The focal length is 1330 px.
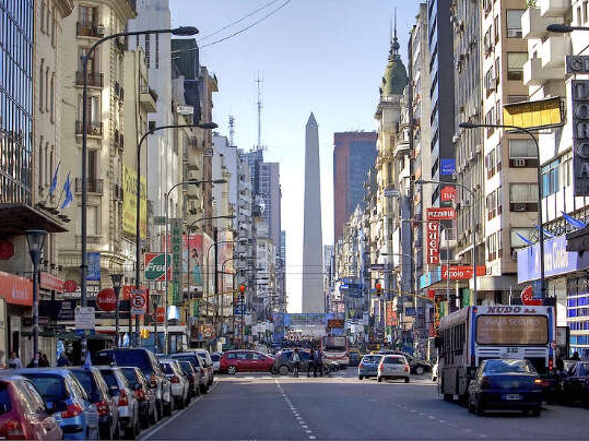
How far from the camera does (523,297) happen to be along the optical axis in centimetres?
6224

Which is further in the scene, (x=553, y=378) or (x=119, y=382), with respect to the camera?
(x=553, y=378)

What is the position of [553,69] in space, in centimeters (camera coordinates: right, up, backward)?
(1298, 759, -6660)

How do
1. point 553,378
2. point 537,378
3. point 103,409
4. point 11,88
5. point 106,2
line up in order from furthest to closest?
1. point 106,2
2. point 11,88
3. point 553,378
4. point 537,378
5. point 103,409

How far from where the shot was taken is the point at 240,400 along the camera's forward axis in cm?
4571

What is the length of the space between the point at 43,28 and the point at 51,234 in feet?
29.1

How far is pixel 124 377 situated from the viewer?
89.4 ft

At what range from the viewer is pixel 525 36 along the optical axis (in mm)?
69060

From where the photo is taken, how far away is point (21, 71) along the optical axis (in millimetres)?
51248

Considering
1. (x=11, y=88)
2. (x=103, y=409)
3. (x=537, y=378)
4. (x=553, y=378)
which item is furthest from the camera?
(x=11, y=88)

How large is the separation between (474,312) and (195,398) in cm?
1417

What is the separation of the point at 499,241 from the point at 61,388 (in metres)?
60.9

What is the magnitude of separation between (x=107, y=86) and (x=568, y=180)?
2716 cm

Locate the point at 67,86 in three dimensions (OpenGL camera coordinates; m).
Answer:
(-12.36, 7.28, -72.86)

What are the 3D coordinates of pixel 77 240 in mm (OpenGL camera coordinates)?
(-11507, -1070, -70902)

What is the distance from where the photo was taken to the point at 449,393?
4352 cm

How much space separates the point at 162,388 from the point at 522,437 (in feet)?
42.0

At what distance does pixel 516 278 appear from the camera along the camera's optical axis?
79472 mm

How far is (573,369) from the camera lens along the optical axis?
139ft

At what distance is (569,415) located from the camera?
35282 mm

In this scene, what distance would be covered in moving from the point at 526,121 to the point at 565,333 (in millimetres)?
12750

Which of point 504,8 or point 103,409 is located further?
point 504,8

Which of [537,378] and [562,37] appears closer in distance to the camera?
[537,378]
